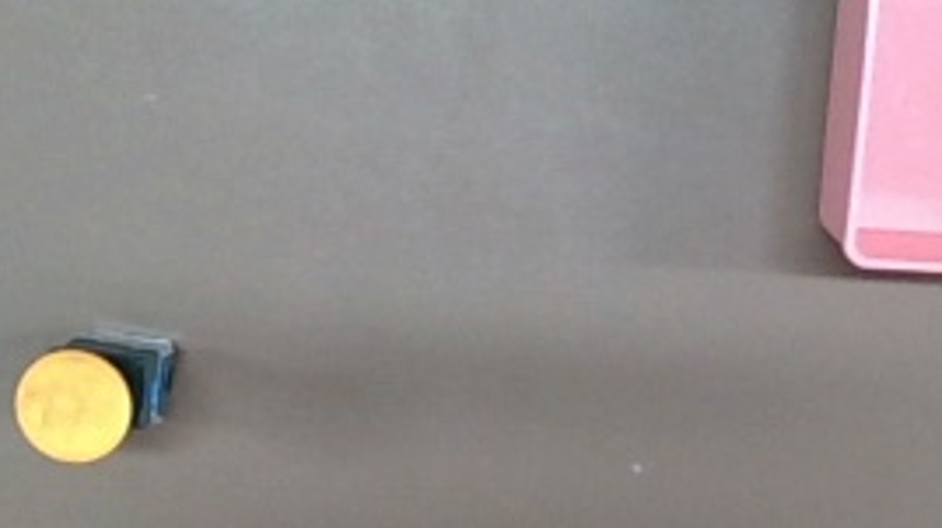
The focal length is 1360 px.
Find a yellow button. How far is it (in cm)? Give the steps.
Position in the image: (71, 403)
Edges: (15, 407), (131, 407)
Size in pixels = 131 - 15 = 116 px
True size ≈ 3.9 cm
Distance = focal length × true size / size in pixels = 1360 × 3.9 / 116 = 45.7 cm
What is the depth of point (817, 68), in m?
0.52
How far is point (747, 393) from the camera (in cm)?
53.8
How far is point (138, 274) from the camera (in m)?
0.53
